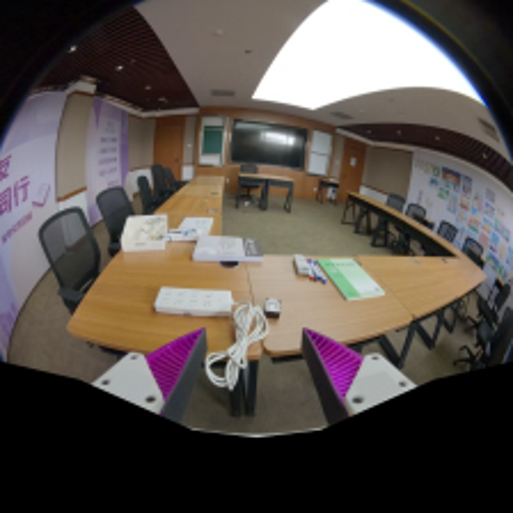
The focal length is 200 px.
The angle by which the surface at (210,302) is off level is 2 deg.
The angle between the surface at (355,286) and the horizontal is 2 deg.
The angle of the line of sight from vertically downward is 62 deg.
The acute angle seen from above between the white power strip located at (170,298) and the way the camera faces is 81 deg.
